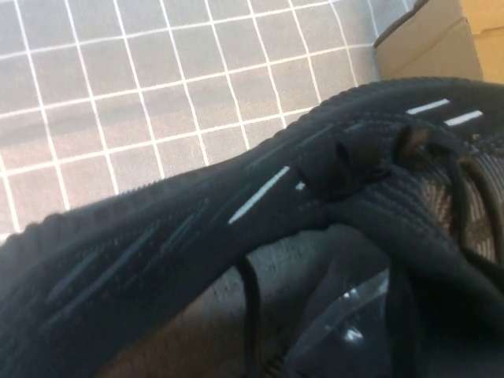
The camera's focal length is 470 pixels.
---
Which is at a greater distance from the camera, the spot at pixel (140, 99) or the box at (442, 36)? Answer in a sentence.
The spot at pixel (140, 99) is more distant.
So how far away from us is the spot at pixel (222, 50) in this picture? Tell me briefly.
42.4 cm from the camera.
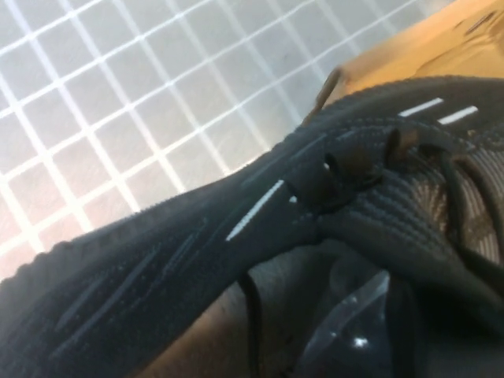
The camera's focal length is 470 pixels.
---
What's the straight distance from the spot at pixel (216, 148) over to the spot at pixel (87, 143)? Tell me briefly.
Around 10.6 cm, point to point.
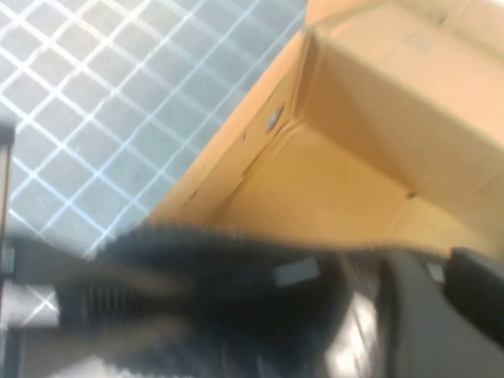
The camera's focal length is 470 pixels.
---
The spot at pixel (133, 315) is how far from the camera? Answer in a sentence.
Its depth is about 16.9 cm.
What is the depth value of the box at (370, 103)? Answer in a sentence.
Its depth is about 39.1 cm.
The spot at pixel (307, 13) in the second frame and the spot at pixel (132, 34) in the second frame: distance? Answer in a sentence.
That's roughly 15.5 cm.
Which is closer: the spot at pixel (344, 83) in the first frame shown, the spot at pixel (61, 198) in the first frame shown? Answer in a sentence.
The closer one is the spot at pixel (61, 198) in the first frame shown.
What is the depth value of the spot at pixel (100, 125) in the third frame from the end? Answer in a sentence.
I'd say 39.5 cm.
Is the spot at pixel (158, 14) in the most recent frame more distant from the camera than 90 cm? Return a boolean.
false
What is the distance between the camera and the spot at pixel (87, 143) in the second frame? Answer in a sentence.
The camera is 39.1 cm from the spot at pixel (87, 143) in the second frame.
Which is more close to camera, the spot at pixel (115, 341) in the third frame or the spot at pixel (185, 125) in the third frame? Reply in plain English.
The spot at pixel (115, 341) in the third frame, it seems.
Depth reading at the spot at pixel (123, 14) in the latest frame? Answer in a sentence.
The camera is 52.3 cm from the spot at pixel (123, 14) in the latest frame.
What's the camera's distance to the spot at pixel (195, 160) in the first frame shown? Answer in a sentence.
I'd say 40.6 cm.
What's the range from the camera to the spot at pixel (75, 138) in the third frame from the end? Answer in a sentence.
It's 38.9 cm away.
